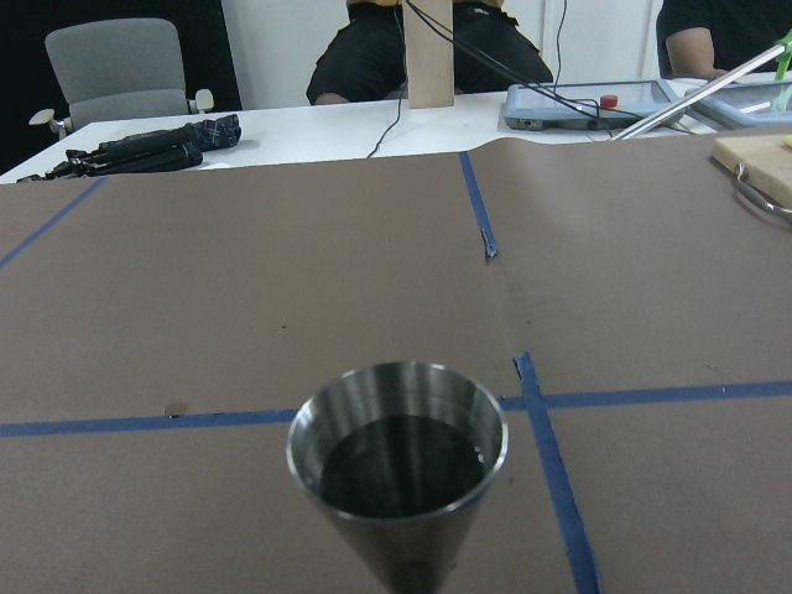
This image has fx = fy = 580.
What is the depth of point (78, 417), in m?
0.314
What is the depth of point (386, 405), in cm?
14.8
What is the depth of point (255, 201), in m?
0.556
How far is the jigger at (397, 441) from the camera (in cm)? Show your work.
Real size ≈ 4.6 cm
Opposite edges: (349, 543), (435, 363)
Size in the image = √((435 - 349)² + (543 - 363)²) = 199 px
Depth = focal length × real size / size in the image = 580 × 4.6 / 199 = 13.4 cm
